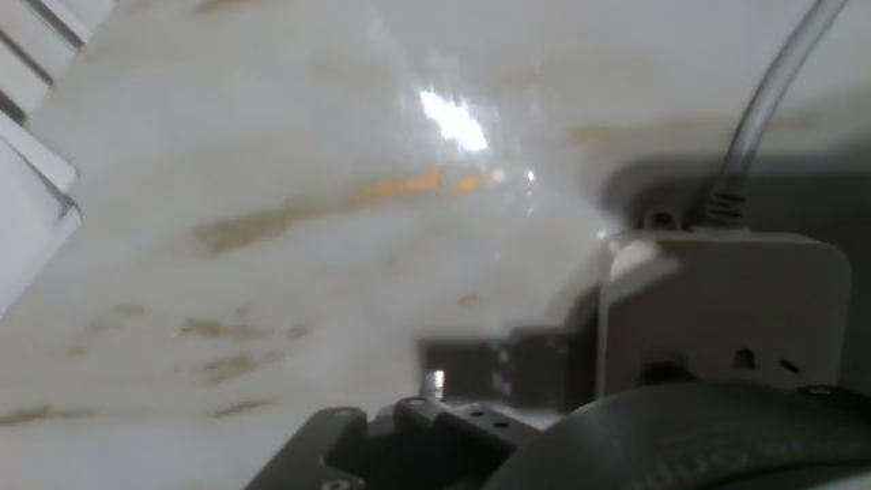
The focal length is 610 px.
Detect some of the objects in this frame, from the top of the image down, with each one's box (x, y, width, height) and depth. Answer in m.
- white plastic object: [0, 0, 76, 80], 0.269 m
- white plastic object: [0, 42, 49, 72], 0.272 m
- white plastic object: [0, 114, 82, 203], 0.280 m
- white plastic object: [596, 229, 255, 168], 0.203 m

